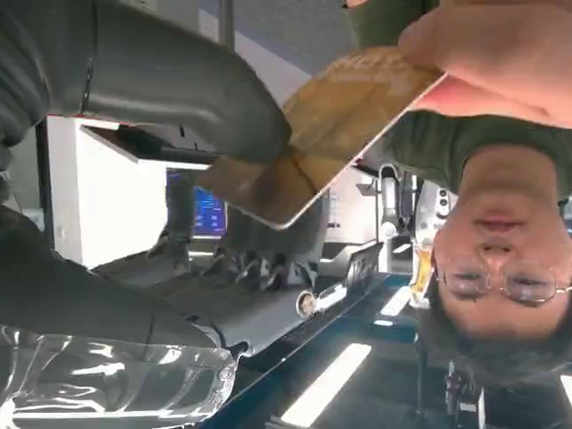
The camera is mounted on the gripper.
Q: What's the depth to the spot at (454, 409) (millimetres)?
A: 1676 millimetres
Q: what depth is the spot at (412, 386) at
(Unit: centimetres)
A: 301.1 centimetres
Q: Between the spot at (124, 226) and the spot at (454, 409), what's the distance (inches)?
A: 110.9 inches
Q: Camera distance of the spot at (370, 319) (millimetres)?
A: 4000 millimetres
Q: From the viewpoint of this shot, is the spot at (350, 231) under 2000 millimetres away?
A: no
